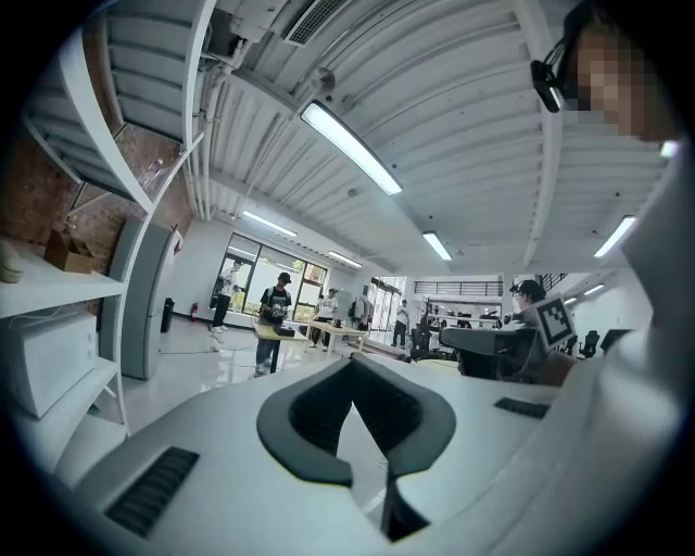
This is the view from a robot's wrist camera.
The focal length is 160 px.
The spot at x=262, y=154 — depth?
roughly 1755 millimeters

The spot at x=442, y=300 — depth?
roughly 4598 millimeters

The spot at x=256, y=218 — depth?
roughly 2817 millimeters

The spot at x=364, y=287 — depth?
roughly 6149 millimeters

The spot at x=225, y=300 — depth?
roughly 3219 millimeters

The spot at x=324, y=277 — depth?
roughly 6089 millimeters

